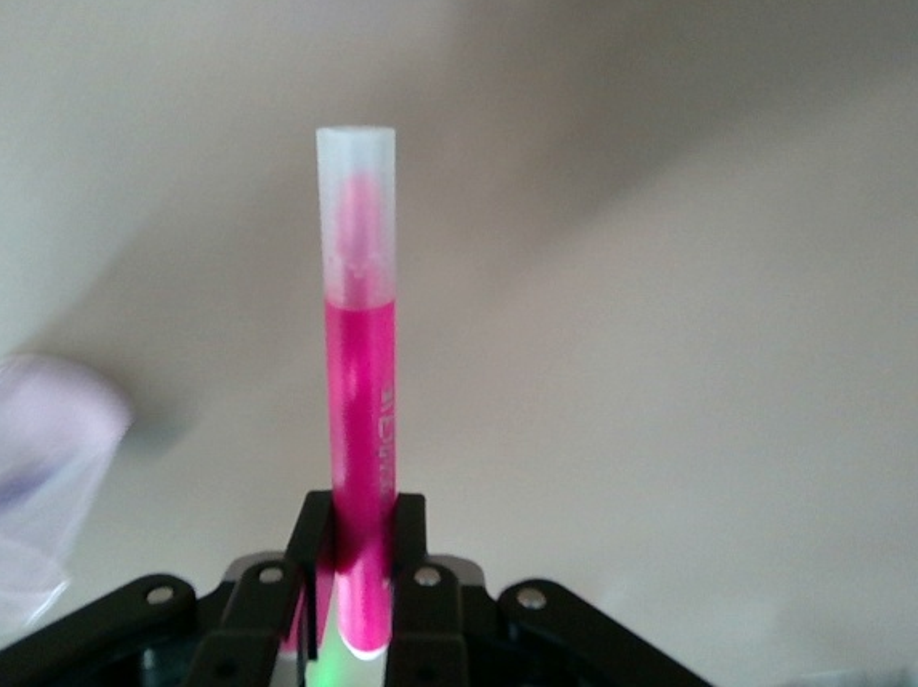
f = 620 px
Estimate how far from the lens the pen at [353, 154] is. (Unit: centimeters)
12cm.
